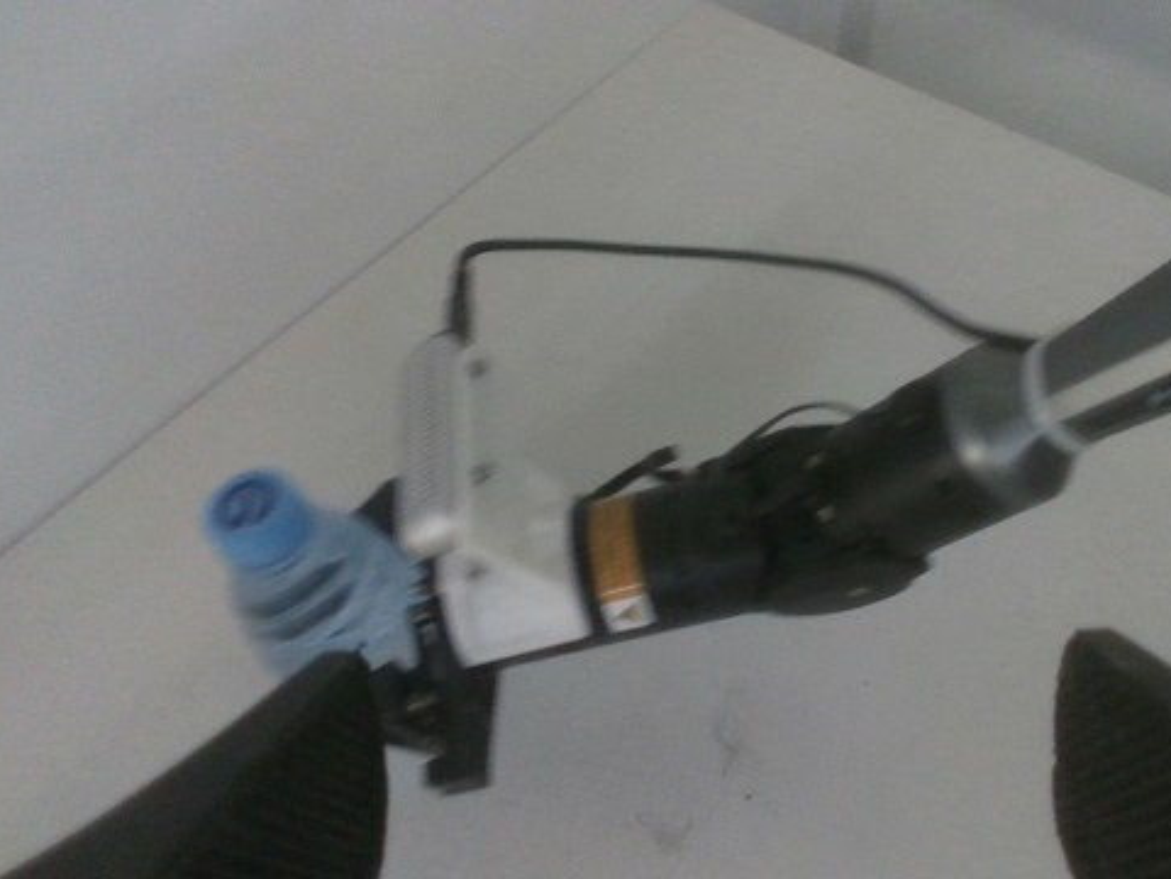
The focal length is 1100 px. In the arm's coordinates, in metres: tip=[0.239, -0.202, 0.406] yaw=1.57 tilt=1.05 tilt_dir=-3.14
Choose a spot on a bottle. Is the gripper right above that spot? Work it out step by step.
Bottle: at (301, 587)
Going straight down, the gripper lands: below the image
Gap right in the image ~ -0.158 m
Gap up in the image ~ 0.175 m
Image right, in the arm's axes = (cos(yaw), sin(yaw)) = (cos(1.57), sin(1.57)) = (0.001, 1.000)
Image up, in the arm's axes = (-sin(yaw), cos(yaw)) = (-1.000, 0.001)
Move = gap right * image right + gap up * image up = -0.158 * (0.001, 1.000) + 0.175 * (-1.000, 0.001) = (-0.175, -0.158) m
Target = tip + move = (0.239, -0.202) + (-0.175, -0.158) = (0.064, -0.360) m
Length of the move = sqrt((-0.175)**2 + (-0.158)**2) = 0.236 m
Lined up (within 0.02 m)? 0.236 >= 0.02, so no
